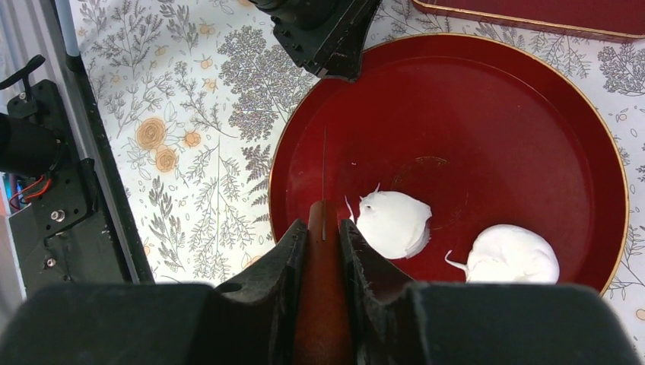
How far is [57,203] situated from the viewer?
38.5 cm

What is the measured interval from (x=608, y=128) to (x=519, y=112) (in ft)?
0.223

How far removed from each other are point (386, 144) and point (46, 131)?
0.393 meters

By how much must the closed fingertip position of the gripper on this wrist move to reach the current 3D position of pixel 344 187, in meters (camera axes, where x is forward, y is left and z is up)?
(0.178, -0.019, 0.017)

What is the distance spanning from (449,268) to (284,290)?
0.852 ft

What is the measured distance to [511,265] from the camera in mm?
269

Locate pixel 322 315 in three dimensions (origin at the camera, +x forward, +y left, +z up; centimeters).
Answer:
(8.9, 0.1, -3.5)

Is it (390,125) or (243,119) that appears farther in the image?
(243,119)

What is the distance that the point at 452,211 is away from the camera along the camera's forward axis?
304 millimetres

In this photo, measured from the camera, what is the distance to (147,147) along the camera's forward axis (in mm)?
385

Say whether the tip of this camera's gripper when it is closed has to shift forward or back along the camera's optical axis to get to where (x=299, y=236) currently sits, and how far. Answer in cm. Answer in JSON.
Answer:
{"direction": "back", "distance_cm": 3.2}

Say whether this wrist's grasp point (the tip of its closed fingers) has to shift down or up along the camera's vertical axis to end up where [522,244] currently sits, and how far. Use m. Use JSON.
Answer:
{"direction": "down", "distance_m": 0.030}

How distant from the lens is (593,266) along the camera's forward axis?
0.267 meters

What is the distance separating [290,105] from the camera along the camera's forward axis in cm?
35.9

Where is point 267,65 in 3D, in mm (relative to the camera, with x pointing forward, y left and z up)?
(373, 66, 137)

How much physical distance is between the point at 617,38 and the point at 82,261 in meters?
0.594

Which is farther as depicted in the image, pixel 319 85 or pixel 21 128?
pixel 21 128

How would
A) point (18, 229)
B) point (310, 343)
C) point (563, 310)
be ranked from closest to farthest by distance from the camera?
point (563, 310) → point (310, 343) → point (18, 229)

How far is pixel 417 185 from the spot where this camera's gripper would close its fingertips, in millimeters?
188

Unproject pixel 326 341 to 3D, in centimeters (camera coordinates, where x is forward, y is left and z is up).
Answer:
(8.2, 0.0, -3.9)

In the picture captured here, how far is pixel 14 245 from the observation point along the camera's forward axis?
39.0 cm

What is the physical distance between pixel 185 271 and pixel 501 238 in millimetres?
310

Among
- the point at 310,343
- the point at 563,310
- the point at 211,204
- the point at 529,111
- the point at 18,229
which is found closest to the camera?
the point at 563,310

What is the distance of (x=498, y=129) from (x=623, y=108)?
4.30 inches

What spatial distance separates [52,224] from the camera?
0.381m

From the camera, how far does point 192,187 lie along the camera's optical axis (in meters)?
0.364

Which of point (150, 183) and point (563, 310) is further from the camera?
point (150, 183)
